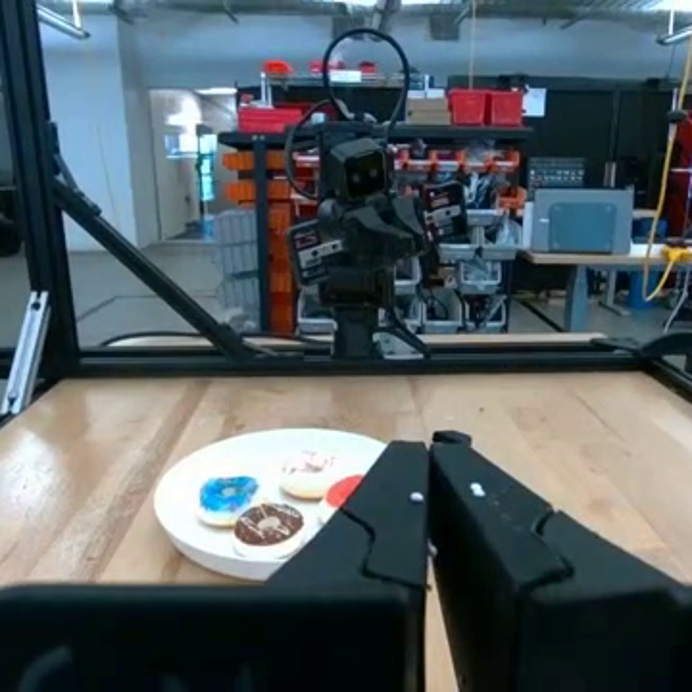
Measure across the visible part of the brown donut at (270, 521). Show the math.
True size ≈ 4.5 cm
Opposite edges: (235, 524), (302, 524)
Size in the image = 302 − 235 = 67 px
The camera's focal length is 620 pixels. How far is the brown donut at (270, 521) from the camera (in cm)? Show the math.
Depth = focal length × true size ÷ size in the image = 620 × 4.5 ÷ 67 = 41.6 cm
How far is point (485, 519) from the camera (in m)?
0.07
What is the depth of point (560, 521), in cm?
7.0
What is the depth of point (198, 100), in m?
4.60
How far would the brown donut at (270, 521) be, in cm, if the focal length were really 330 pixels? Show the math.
Depth = focal length × true size ÷ size in the image = 330 × 4.5 ÷ 67 = 22.2 cm
